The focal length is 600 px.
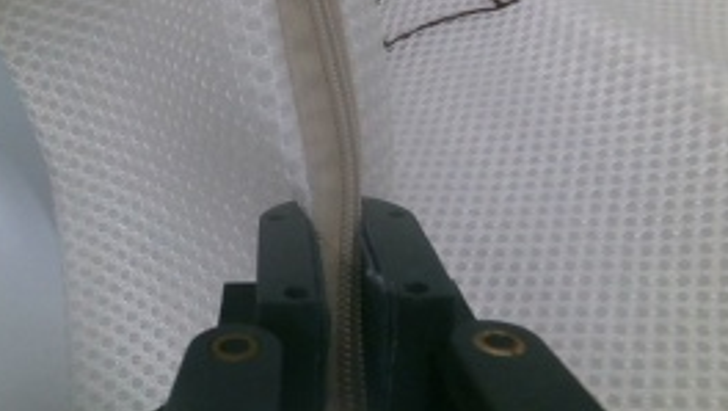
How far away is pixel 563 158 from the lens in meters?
0.17

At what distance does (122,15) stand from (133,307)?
71 mm

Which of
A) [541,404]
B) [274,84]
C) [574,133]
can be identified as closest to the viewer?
[541,404]

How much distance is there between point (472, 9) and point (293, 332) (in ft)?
0.54

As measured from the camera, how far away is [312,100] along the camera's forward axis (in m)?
0.12

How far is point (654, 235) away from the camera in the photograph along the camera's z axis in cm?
15.8

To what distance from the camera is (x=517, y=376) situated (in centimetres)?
6.4

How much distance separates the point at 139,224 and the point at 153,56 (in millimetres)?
41

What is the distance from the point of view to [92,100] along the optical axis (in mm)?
149

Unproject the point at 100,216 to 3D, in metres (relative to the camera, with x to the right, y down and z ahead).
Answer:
(-0.066, 0.003, 0.143)

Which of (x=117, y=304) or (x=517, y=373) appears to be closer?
(x=517, y=373)

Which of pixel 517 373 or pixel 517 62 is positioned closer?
pixel 517 373

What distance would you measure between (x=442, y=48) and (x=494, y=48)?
0.02 metres

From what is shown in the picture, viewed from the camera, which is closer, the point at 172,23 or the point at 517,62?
the point at 172,23

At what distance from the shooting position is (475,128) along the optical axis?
7.16 inches

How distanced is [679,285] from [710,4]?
106mm

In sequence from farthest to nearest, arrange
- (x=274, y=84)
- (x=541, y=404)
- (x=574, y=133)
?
(x=574, y=133), (x=274, y=84), (x=541, y=404)

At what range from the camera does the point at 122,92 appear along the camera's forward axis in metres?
0.14

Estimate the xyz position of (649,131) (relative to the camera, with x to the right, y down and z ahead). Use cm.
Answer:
(7.7, -2.0, 17.6)

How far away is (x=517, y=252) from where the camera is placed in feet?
0.52

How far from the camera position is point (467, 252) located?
0.16m

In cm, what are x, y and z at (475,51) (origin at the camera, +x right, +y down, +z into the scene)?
(3.5, -5.0, 20.0)
